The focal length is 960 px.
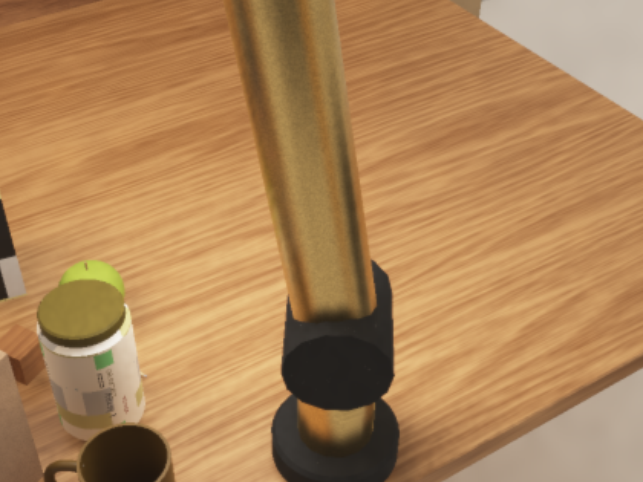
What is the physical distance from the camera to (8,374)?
31.79 inches

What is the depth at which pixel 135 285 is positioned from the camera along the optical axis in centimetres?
111.1

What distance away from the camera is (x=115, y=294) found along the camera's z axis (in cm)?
88.5

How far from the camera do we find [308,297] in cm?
75.9

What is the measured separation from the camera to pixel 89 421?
0.912m

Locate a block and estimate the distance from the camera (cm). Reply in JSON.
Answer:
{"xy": [22, 352], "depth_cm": 97.6}

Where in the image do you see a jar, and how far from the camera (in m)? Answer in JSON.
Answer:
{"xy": [91, 357], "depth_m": 0.856}

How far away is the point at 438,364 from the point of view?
102.3 cm

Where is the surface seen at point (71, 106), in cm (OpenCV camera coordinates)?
(-36.3, -19.5, 139.9)

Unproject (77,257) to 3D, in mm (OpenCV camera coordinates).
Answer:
(-292, 20, 1147)

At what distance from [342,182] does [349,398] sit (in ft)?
0.684

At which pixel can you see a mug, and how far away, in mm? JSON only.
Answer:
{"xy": [124, 473], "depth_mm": 887}

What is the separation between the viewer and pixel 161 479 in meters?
0.801

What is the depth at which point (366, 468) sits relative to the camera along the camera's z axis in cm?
87.6
